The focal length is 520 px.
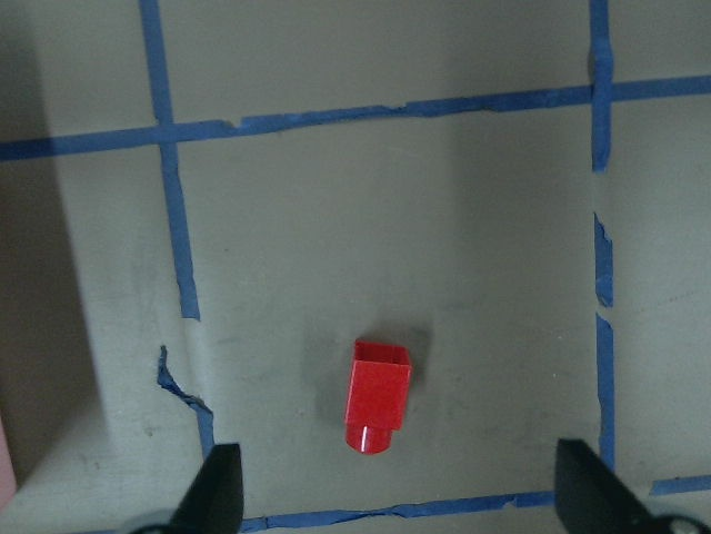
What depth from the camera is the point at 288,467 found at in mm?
313

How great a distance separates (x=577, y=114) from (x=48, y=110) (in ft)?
0.935

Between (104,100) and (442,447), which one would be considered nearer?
(104,100)

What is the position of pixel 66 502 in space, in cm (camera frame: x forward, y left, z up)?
(31.6, 17.9, -14.4)

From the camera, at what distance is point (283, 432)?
309mm

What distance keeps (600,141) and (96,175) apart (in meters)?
0.276

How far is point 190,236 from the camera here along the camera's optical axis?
28.9 centimetres

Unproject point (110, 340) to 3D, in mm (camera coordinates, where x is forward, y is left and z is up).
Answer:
(298, 143, -43)

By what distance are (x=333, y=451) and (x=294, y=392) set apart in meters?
0.044

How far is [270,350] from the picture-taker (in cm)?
30.1

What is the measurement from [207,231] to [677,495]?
0.328 meters

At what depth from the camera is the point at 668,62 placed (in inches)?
10.84

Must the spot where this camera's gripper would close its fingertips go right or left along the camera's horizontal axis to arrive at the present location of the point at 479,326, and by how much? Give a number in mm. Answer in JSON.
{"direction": "right", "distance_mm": 59}

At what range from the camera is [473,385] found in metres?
0.306

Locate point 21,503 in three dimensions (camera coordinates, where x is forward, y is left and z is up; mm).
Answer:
(315, 207, -145)

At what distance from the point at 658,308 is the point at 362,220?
0.587 feet

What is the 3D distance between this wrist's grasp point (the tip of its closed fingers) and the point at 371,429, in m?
0.123

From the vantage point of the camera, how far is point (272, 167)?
28.3cm

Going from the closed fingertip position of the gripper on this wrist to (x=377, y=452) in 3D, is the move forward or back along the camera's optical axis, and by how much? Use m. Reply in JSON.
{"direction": "forward", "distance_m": 0.126}

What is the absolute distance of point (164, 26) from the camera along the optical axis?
270 millimetres

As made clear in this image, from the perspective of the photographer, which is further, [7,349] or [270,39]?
[7,349]

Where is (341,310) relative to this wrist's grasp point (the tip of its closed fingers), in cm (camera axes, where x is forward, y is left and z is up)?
(13.7, 2.1, 3.2)

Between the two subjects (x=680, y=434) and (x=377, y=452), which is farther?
(x=680, y=434)

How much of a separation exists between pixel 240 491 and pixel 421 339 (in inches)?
6.77

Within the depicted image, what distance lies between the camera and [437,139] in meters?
0.281
